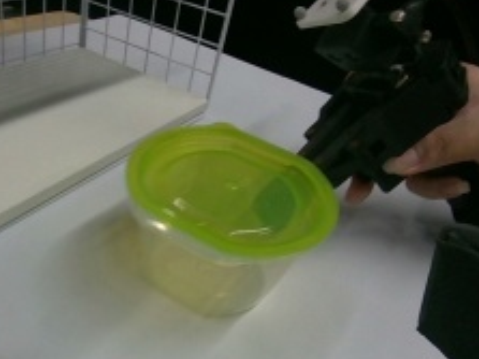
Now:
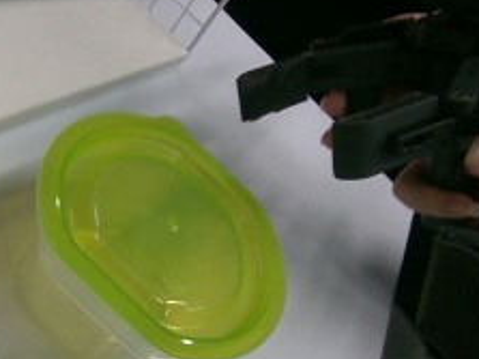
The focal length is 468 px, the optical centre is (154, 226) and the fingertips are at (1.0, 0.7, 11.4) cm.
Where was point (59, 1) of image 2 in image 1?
[90, 96]
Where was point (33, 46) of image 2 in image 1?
[73, 131]
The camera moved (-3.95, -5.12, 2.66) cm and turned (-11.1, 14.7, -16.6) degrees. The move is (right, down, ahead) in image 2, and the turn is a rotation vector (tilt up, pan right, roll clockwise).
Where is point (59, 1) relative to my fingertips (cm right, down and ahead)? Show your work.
Match in image 1: (90, 96)
Lens distortion: small
With the camera's turn undone = (90, 96) rotated by (11.1, -14.7, 16.6) degrees = (12, -54)
Disparity in y = -54 − 1 = -55 px
Pixels from centre = -54 − 226 = -280 px
Depth = (focal length × move down − pixels from centre × move ahead) / disparity = (468 × (-5.12) − (-280) × 2.66) / (-55) = (-2396.16 − (-744.8)) / (-55) = -1651.36 / (-55) = 30.0 cm
Right of the camera = (x − centre x) × depth / focal length = (59 − 154) × 30.0 / 468 = -6.1 cm
Down from the camera = (y − centre y) × depth / focal length = (1 − 226) × 30.0 / 468 = -14.4 cm
Offset = (right, down, depth) − fingertips = (-6.1, -14.4, 30.0) − (1.0, 0.7, 11.4) = (-7.1, -15.1, 18.6) cm
Would the fingertips close on that exact spot? no
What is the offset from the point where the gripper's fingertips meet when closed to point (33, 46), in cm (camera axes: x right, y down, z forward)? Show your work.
Match in image 1: (73, 131)
Lens distortion: small
With the camera's turn undone = (73, 131) rotated by (11.1, -14.7, 16.6) degrees = (-18, -21)
Disparity in y = -21 − 46 = -67 px
Pixels from centre = -21 − 226 = -247 px
Depth = (focal length × move down − pixels from centre × move ahead) / disparity = (468 × (-5.12) − (-247) × 2.66) / (-67) = (-2396.16 − (-657.02)) / (-67) = -1739.14 / (-67) = 26.0 cm
Right of the camera = (x − centre x) × depth / focal length = (33 − 154) × 26.0 / 468 = -6.7 cm
Down from the camera = (y − centre y) × depth / focal length = (46 − 226) × 26.0 / 468 = -10.0 cm
Offset = (right, down, depth) − fingertips = (-6.7, -10.0, 26.0) − (1.0, 0.7, 11.4) = (-7.7, -10.7, 14.6) cm
Would the fingertips close on that exact spot? no
